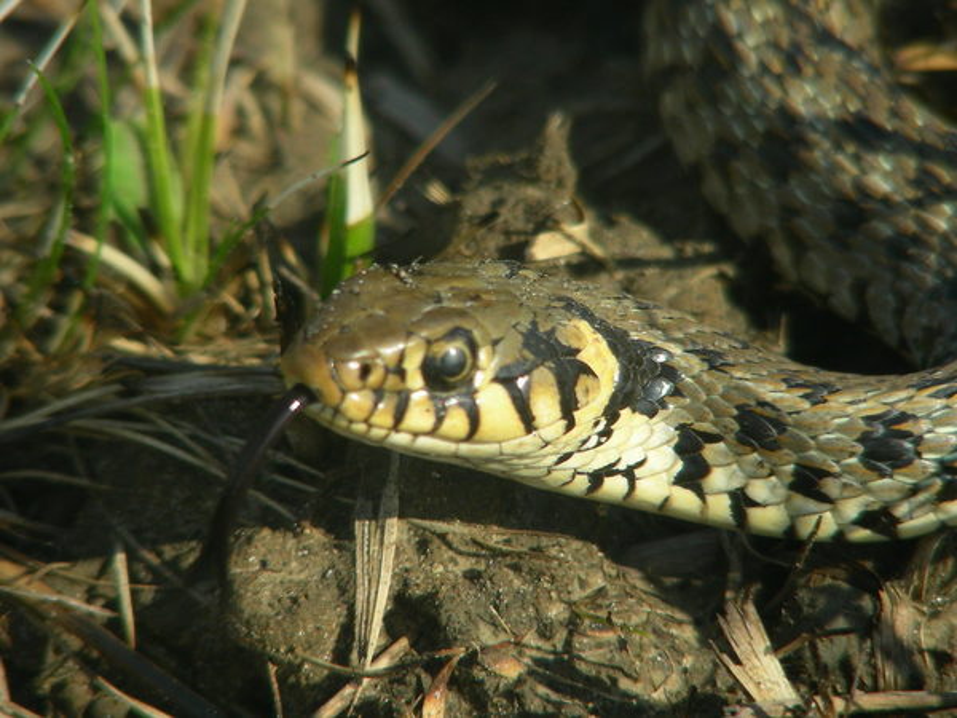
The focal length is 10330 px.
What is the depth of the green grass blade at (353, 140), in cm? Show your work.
Endpoints: (357, 12), (326, 292)
Real size ~ 3.4 cm
Apparent size = sqrt((357 - 326)**2 + (292 - 12)**2) = 282 px
Depth = focal length * real size / apparent size = 10330 * 3.4 / 282 = 124.5 cm
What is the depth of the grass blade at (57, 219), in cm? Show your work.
Endpoints: (41, 70), (24, 328)
Real size ~ 3.1 cm
Apparent size = sqrt((41 - 24)**2 + (328 - 70)**2) = 259 px
Depth = focal length * real size / apparent size = 10330 * 3.1 / 259 = 123.6 cm
